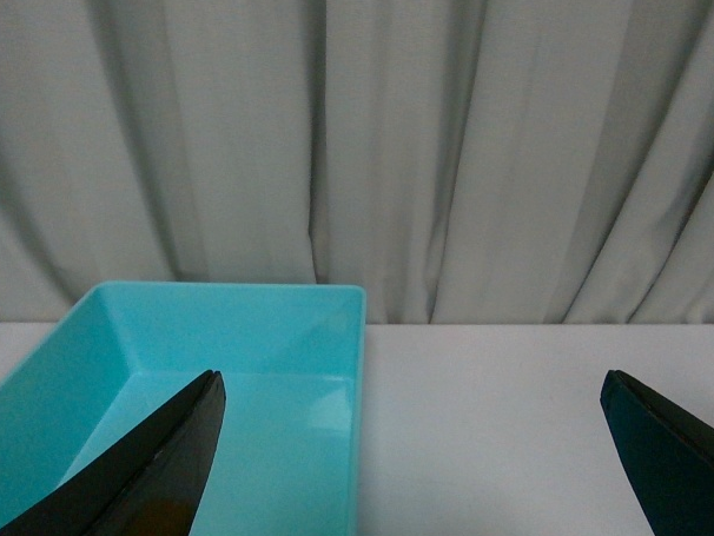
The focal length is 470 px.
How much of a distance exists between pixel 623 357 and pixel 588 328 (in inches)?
2.06

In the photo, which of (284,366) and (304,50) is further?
(284,366)

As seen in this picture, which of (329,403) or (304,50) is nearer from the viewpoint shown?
(304,50)

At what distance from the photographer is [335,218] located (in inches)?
17.59

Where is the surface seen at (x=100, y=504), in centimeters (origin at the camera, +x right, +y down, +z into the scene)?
(-3.5, 3.2, 6.3)

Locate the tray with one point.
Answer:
(224, 322)

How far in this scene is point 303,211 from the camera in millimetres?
440

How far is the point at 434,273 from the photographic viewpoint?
496 millimetres

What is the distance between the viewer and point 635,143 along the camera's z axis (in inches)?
16.20

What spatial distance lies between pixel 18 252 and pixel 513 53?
0.495 meters

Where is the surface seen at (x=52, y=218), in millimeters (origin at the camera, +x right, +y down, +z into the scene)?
(-298, -48, 461)

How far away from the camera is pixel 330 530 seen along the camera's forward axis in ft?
1.077

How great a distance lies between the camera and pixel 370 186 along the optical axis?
428 millimetres

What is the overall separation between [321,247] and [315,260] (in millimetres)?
18

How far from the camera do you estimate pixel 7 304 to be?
1.702ft

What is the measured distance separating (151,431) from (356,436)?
0.219 metres

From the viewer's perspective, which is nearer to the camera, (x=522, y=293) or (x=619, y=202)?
(x=619, y=202)

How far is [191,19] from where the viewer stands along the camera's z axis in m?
0.349
